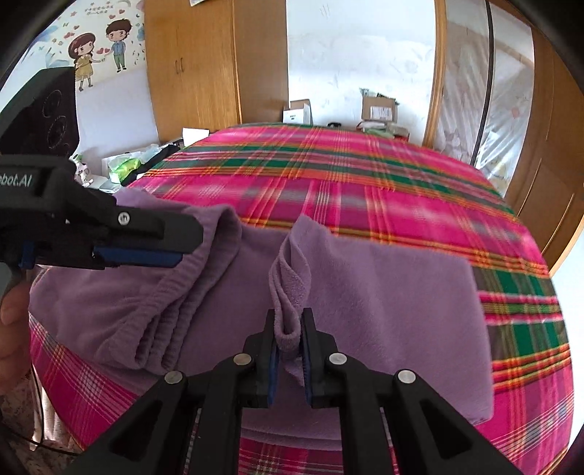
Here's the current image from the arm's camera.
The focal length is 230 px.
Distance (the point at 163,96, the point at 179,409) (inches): 66.2
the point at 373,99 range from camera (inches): 39.8
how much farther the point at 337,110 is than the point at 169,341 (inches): 43.2
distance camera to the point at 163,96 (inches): 40.5
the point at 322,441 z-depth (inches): 3.7
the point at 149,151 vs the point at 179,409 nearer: point at 179,409
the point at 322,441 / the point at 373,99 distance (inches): 57.1
